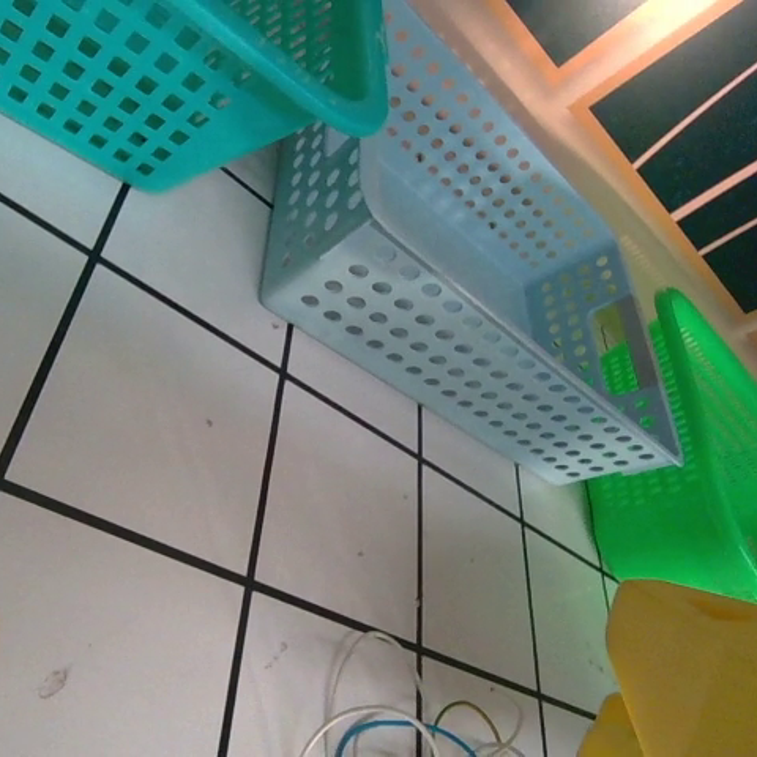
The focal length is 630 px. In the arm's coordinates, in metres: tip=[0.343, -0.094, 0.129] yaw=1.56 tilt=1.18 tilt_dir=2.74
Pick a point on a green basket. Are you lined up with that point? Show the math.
Green basket: pixel (708, 524)
Spot straight below the gripper: (1, 681)
Gap right in the picture: about 0.359 m
Gap up in the picture: about 0.105 m
Picture right, in the arm's axes = (cos(yaw), sin(yaw)) = (cos(1.56), sin(1.56)) = (0.011, 1.000)
Picture up, in the arm's axes = (-sin(yaw), cos(yaw)) = (-1.000, 0.011)
Move = gap right * picture right + gap up * picture up = 0.359 * (0.011, 1.000) + 0.105 * (-1.000, 0.011) = (-0.101, 0.360) m
New position = tip + move = (0.343, -0.094) + (-0.101, 0.360) = (0.242, 0.266) m
Length of the move = sqrt((-0.101)^2 + 0.360^2) = 0.374 m
Lined up (within 0.02 m)? 0.374 >= 0.02, so no
